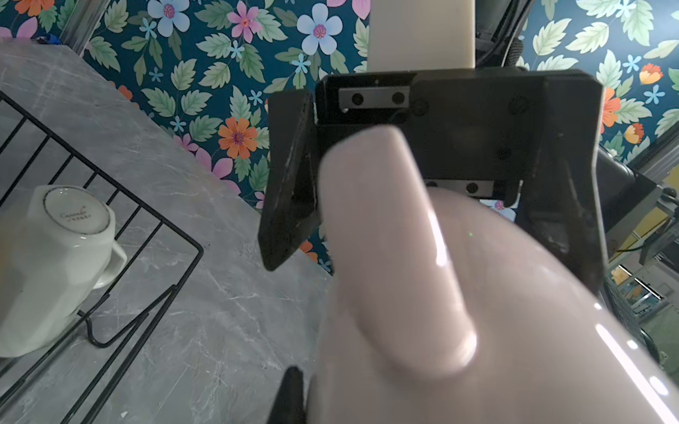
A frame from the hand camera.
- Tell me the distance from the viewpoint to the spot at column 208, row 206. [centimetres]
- 64.2 centimetres
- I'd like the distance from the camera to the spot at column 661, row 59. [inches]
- 25.8 inches
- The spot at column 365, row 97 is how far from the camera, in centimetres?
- 16.3 centimetres
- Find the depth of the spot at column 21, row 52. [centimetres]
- 56.5 centimetres
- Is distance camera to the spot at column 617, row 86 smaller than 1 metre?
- yep
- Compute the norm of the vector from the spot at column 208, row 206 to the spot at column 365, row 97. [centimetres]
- 54.2 centimetres
